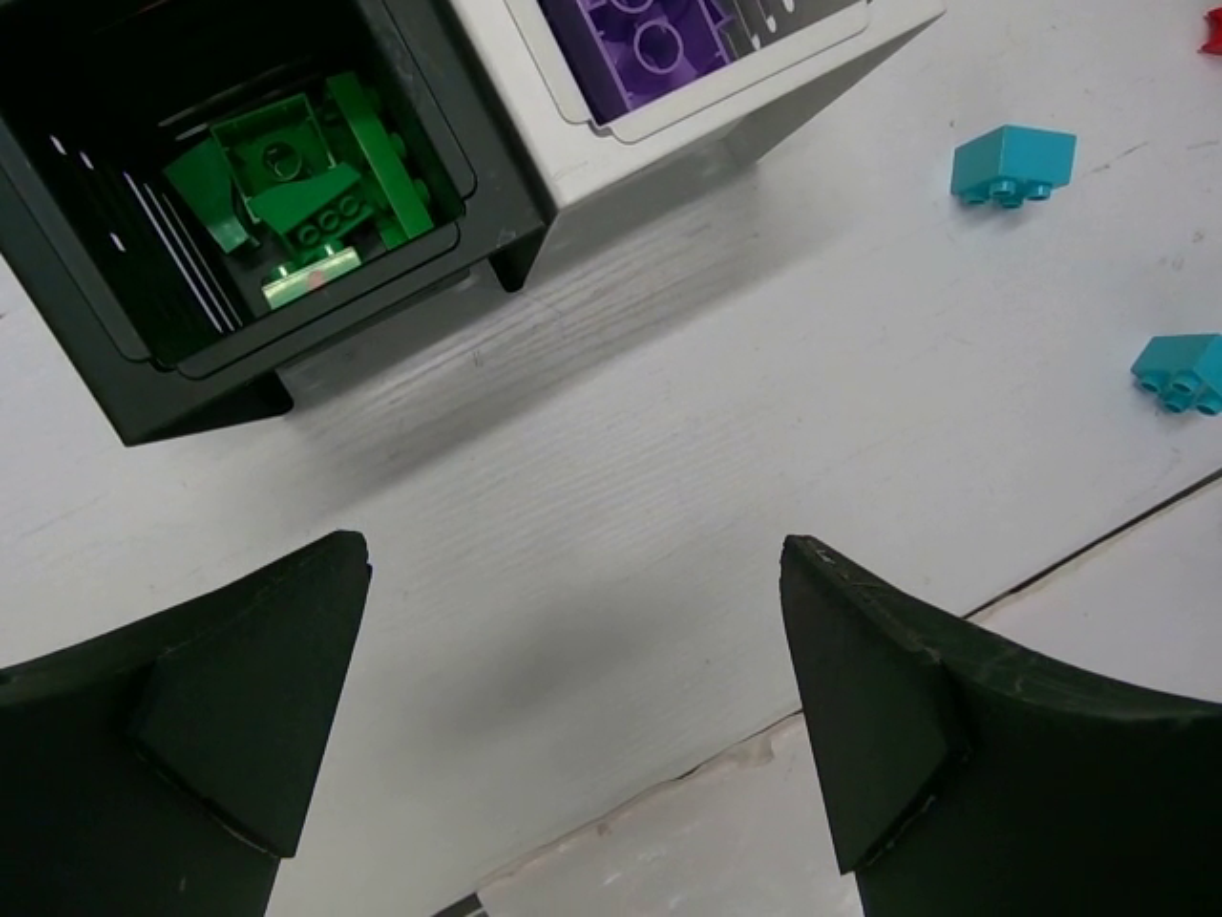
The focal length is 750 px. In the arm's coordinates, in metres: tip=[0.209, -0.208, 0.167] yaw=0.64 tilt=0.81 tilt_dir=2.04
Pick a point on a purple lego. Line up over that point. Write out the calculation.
Purple lego: pixel (631, 48)
Going straight down, the gripper lands at: (516, 473)
Error right in the image ≈ 0.023 m
Error up in the image ≈ 0.119 m
Image right, in the arm's axes = (cos(yaw), sin(yaw)) = (cos(0.64), sin(0.64)) = (0.802, 0.597)
Image up, in the arm's axes = (-sin(yaw), cos(yaw)) = (-0.597, 0.802)
Move = error right × image right + error up × image up = 0.023 × (0.802, 0.597) + 0.119 × (-0.597, 0.802) = (-0.053, 0.109) m
New position = tip + move = (0.209, -0.208) + (-0.053, 0.109) = (0.156, -0.099) m
Length of the move = √((-0.053)² + 0.109²) = 0.121 m
Lined up to begin with (within 0.02 m)? 0.121 ≥ 0.02, so no
